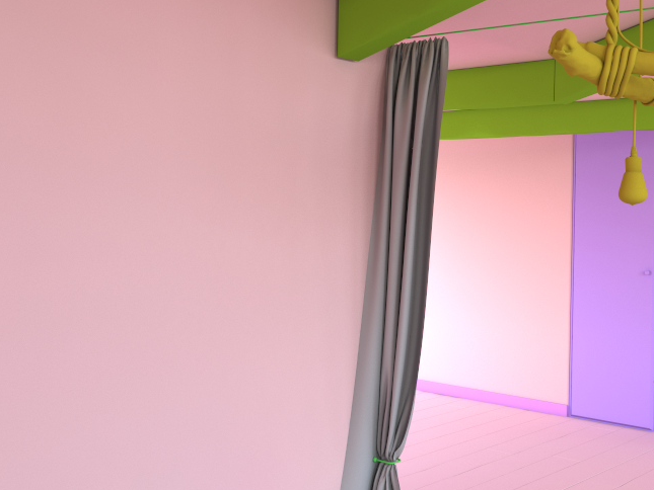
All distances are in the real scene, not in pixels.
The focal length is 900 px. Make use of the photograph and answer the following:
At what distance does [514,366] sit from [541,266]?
1.07 meters

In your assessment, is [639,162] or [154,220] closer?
[639,162]

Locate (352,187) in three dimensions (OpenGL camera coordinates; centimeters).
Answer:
(12, 27, -426)

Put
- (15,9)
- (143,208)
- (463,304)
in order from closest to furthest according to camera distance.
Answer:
1. (15,9)
2. (143,208)
3. (463,304)

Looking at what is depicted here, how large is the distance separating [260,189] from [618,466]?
178 inches

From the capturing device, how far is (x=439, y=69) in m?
4.24

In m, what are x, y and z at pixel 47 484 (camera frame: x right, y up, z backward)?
(-0.96, -0.82, -3.16)

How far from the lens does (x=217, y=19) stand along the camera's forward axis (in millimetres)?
3615

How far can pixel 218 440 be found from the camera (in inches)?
146

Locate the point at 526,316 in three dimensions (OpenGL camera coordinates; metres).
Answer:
(2.00, -0.71, -8.96)

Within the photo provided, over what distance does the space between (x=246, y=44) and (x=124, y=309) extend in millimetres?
1215

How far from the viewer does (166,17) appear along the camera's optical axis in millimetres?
3432

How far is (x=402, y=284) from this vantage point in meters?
4.21

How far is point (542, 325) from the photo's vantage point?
884 centimetres

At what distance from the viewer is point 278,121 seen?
153 inches

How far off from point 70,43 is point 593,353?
6542mm

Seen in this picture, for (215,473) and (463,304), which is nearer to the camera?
(215,473)

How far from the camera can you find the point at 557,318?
873cm

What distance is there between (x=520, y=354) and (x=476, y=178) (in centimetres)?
187

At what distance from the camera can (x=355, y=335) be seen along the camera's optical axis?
4.31m

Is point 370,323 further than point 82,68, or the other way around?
point 370,323

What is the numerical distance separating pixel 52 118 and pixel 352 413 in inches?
79.8

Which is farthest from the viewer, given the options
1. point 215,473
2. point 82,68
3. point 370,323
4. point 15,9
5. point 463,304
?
point 463,304
